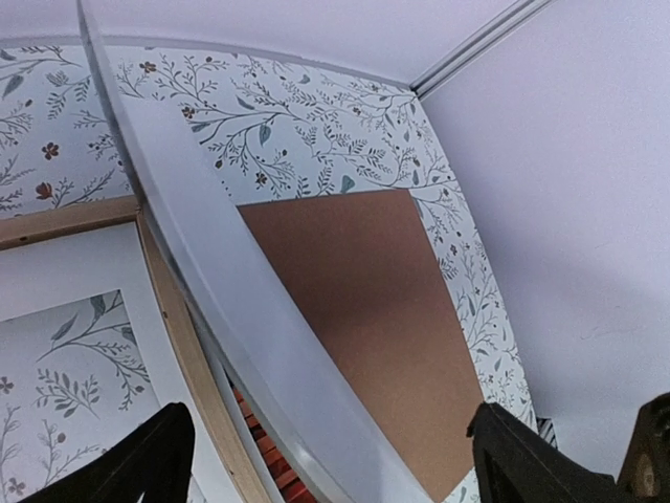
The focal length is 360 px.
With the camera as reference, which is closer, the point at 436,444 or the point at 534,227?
the point at 436,444

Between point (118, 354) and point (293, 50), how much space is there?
44.6 centimetres

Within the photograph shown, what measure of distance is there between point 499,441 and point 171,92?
394 mm

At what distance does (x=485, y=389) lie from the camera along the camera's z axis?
0.47 metres

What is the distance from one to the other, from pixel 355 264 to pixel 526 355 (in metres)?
0.45

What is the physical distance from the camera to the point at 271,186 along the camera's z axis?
0.37 metres

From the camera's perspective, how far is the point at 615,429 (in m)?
0.46

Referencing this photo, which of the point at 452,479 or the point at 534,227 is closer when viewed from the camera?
the point at 452,479

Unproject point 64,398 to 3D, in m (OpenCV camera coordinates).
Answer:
(-0.193, 0.110, 0.191)

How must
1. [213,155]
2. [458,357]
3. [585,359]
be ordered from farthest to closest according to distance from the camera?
[585,359]
[458,357]
[213,155]

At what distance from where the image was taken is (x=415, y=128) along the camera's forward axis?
1.936ft

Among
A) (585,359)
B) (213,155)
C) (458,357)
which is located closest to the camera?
(213,155)

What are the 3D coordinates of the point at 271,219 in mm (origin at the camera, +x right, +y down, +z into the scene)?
(-60, -27, 351)

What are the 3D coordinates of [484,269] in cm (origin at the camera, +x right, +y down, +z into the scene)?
(25.8, 4.0, 56.7)

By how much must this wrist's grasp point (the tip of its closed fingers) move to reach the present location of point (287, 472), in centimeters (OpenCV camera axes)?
(-3.9, 14.6, 17.6)

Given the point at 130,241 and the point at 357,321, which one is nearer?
the point at 130,241

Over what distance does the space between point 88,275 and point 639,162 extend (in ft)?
2.31

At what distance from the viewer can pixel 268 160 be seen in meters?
0.38

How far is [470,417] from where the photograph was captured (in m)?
0.43

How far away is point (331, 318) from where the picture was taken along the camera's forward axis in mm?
353

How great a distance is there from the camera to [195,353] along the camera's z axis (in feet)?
0.79

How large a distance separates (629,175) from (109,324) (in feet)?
2.26

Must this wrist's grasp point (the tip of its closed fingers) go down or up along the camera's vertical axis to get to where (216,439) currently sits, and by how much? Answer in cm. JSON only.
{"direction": "down", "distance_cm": 9.0}

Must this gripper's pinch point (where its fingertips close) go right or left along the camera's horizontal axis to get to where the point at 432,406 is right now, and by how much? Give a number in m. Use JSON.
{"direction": "right", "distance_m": 0.123}

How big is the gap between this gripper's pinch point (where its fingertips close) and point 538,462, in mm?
57

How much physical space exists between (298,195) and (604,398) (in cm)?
64.0

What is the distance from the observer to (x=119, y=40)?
0.31m
